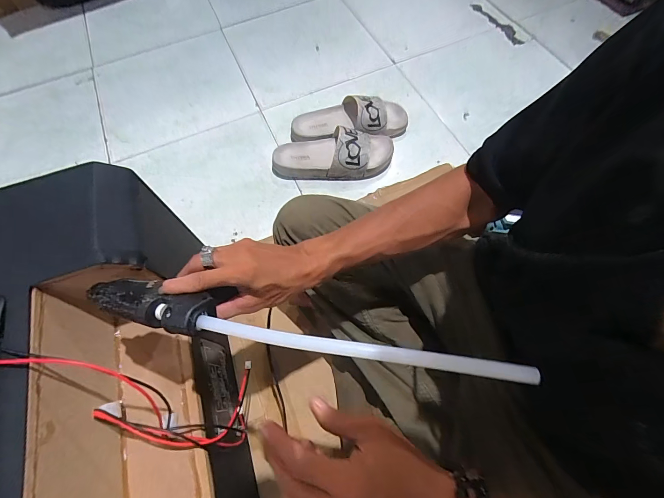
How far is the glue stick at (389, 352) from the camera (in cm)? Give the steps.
Edge pixels: (196, 323), (540, 378)
True size ≈ 27.8 cm
Apparent size = √((540 - 196)² + (378 - 323)²) = 348 px
Focal length ≈ 330 px
Distance = focal length · true size / apparent size = 330 · 27.8 / 348 = 26.4 cm
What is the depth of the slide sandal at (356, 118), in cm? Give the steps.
Edge pixels: (292, 120), (408, 117)
True size ≈ 28.5 cm
Apparent size = √((408 - 292)² + (120 - 117)²) = 116 px
Distance = focal length · true size / apparent size = 330 · 28.5 / 116 = 81.1 cm
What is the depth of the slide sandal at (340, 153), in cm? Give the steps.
Edge pixels: (272, 153), (393, 153)
True size ≈ 27.9 cm
Apparent size = 393 - 272 = 121 px
Distance = focal length · true size / apparent size = 330 · 27.9 / 121 = 76.1 cm
